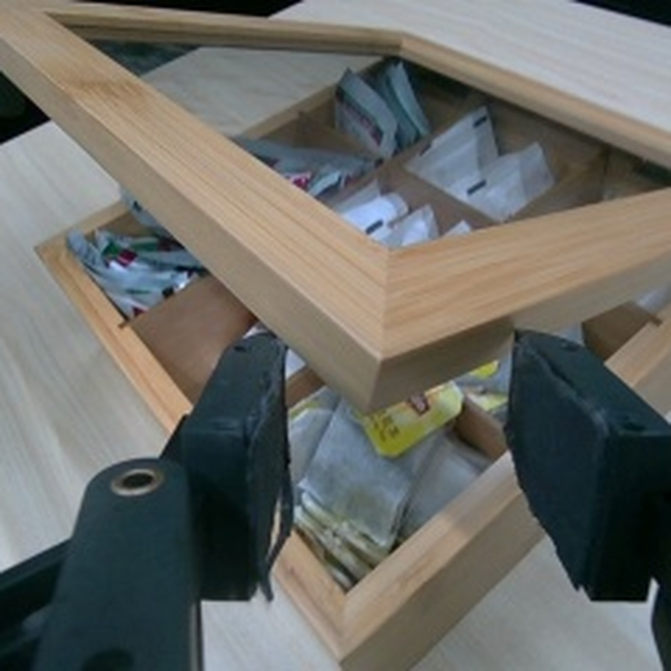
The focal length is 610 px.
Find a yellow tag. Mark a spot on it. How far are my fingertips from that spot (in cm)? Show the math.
Where the fingertips would meet: at (393, 370), depth ≈ 11.2 cm
Yellow tag: at (417, 415), depth ≈ 19.5 cm
Ahead = object depth − fingertip depth = 19.5 − 11.2 = 8.3 cm
Right of the fingertips ≈ 1.4 cm
Down from the fingertips ≈ 1.9 cm
Total distance = √(ahead² + right² + down²) = √(8.3² + 1.4² + 1.9²) = 8.6 cm
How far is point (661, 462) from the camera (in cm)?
6.8
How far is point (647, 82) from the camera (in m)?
0.437
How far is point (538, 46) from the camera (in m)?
0.490
